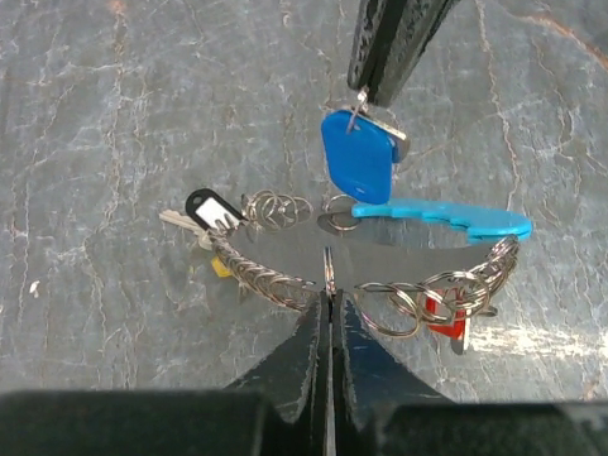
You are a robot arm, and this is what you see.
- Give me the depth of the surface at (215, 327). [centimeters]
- About 28 cm
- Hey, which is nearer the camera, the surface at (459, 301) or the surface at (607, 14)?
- The surface at (459, 301)
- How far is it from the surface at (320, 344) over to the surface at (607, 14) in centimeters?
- About 34 cm
